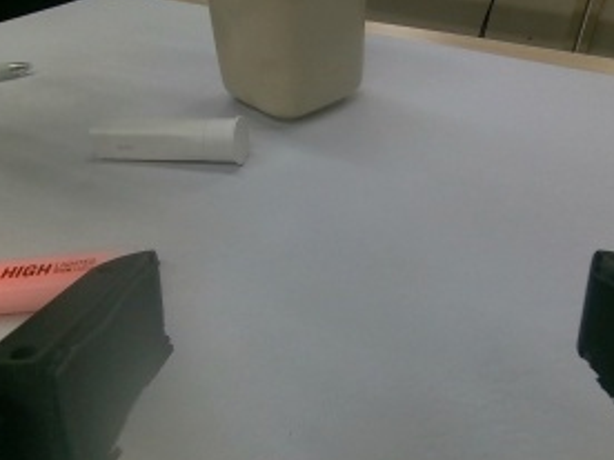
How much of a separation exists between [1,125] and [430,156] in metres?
0.287

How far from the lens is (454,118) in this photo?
315 mm

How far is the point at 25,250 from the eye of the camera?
0.234 metres

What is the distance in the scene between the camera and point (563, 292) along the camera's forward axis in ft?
0.641

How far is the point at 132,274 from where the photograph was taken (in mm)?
83

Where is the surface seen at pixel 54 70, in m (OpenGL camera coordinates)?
(-0.210, 0.133, -0.412)

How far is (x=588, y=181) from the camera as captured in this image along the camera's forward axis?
0.255m

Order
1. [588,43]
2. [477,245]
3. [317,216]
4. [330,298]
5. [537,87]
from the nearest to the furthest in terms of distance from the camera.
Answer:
[330,298] < [477,245] < [317,216] < [537,87] < [588,43]

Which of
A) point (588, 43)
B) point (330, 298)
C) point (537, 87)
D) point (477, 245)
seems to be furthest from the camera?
point (588, 43)

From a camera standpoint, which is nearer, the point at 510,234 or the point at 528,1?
the point at 510,234

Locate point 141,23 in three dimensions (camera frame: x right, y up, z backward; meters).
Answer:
(-0.169, 0.212, -0.505)

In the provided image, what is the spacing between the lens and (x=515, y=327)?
0.183 metres

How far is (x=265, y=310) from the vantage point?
7.78 inches

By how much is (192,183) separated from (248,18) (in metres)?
0.103

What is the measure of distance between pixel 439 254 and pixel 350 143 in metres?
0.108

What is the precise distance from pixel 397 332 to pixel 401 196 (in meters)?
0.090

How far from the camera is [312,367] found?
17.5 cm

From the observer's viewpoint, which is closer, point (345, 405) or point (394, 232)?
point (345, 405)

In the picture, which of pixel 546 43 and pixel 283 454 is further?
pixel 546 43

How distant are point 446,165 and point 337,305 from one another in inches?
4.80

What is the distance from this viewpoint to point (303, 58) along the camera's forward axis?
0.957 ft

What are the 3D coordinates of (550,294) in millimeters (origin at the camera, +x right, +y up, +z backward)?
(101, -27, -195)
